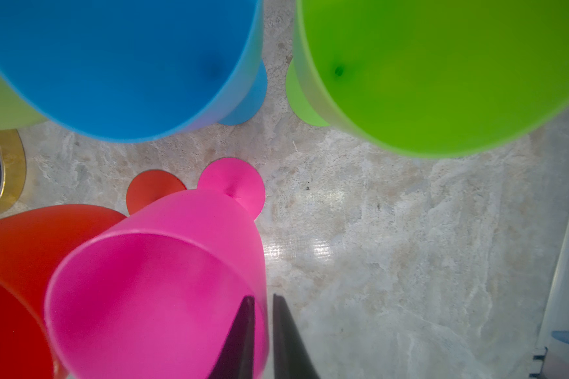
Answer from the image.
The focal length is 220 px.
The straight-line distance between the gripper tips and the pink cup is 7 cm.
